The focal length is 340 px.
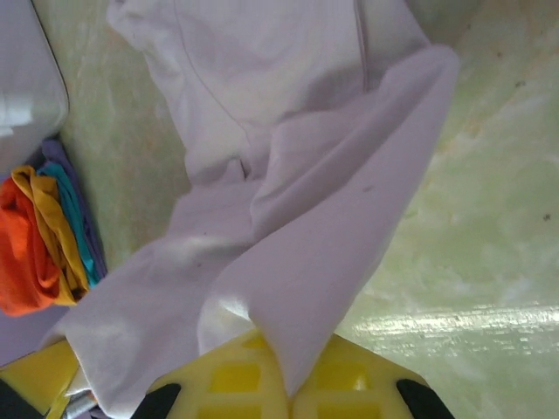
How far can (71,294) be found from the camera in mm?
485

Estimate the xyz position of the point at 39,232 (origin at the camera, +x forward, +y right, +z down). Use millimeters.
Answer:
(468, -337, 31)

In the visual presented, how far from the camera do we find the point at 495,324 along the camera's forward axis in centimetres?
20.6

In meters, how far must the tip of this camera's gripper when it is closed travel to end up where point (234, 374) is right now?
0.024

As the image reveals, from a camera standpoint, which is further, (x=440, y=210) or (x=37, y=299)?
(x=37, y=299)

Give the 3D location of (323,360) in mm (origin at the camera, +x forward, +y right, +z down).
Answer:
(72, 9, 32)

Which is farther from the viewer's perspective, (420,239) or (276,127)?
(276,127)

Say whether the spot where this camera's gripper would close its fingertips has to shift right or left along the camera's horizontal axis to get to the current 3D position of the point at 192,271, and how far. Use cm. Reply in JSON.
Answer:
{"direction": "left", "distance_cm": 6.1}

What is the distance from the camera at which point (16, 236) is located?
483 mm

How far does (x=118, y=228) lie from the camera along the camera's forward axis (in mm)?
468

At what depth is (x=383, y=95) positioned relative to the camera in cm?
20.5

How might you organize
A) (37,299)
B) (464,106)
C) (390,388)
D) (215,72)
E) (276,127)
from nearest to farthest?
(390,388) < (464,106) < (276,127) < (215,72) < (37,299)

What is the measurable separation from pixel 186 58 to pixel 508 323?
31.3 centimetres

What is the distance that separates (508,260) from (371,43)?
0.155m

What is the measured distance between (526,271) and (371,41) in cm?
16.6

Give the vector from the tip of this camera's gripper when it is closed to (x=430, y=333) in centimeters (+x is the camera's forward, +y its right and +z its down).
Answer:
(13.9, 10.0, 4.8)

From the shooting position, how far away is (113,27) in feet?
1.145

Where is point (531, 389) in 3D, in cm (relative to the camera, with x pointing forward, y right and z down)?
(20.2, 14.9, 10.8)

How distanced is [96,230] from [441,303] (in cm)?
48.1

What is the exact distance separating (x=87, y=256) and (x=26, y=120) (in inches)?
7.94

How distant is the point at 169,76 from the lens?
12.56 inches

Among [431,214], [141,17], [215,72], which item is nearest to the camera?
[431,214]

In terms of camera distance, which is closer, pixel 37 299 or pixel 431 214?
pixel 431 214

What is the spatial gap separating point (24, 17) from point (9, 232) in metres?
0.301

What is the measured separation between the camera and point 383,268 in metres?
0.244

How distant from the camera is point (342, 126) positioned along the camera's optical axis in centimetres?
22.0

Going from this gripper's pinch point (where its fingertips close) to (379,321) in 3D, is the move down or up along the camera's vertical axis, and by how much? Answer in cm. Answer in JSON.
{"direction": "down", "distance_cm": 4.7}
